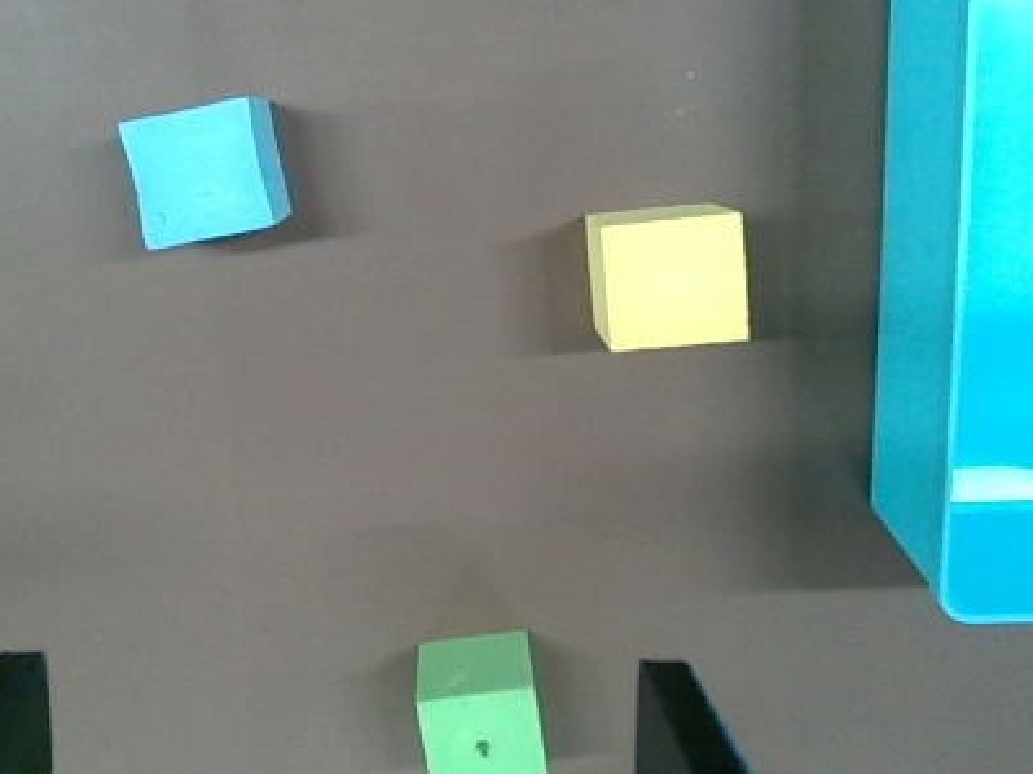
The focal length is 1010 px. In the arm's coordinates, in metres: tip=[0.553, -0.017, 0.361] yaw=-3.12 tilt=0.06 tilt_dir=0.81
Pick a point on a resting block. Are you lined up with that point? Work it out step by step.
Resting block: at (477, 702)
Where the gripper would land: (421, 317)
Error right in the picture ≈ 0.029 m
Error up in the picture ≈ -0.190 m
Picture right, in the arm's axes = (cos(yaw), sin(yaw)) = (cos(-3.12), sin(-3.12)) = (-1.000, -0.022)
Picture up, in the arm's axes = (-sin(yaw), cos(yaw)) = (0.022, -1.000)
Move = error right × picture right + error up × picture up = 0.029 × (-1.000, -0.022) + (-0.190) × (0.022, -1.000) = (-0.033, 0.189) m
Target = tip + move = (0.553, -0.017) + (-0.033, 0.189) = (0.520, 0.172) m
Length of the move = √((-0.033)² + 0.189²) = 0.192 m
Lined up (within 0.02 m)? 0.192 ≥ 0.02, so no
